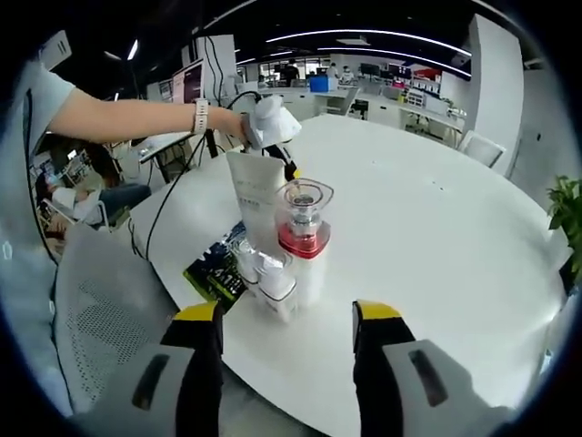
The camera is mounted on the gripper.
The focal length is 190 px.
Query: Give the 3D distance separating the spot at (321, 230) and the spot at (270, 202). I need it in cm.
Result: Roughly 4.7 cm
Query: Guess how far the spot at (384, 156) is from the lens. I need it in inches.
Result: Roughly 21.9 in
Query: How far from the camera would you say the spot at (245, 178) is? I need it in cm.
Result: Roughly 15.5 cm
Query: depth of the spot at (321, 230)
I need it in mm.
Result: Roughly 153 mm
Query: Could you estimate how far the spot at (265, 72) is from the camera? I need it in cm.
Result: Roughly 432.0 cm
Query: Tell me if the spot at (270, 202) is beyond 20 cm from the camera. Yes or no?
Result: No
